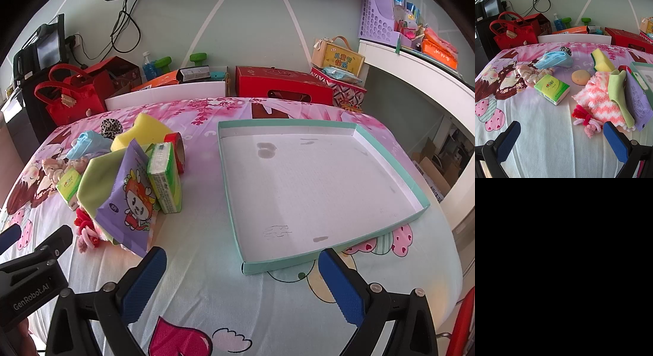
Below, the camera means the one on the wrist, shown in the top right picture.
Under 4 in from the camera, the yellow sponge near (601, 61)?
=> no
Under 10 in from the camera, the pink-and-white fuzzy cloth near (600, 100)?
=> yes
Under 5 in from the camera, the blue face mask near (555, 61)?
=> no
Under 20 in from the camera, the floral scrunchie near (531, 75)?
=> yes
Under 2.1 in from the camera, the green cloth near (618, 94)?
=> no
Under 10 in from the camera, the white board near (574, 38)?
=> no
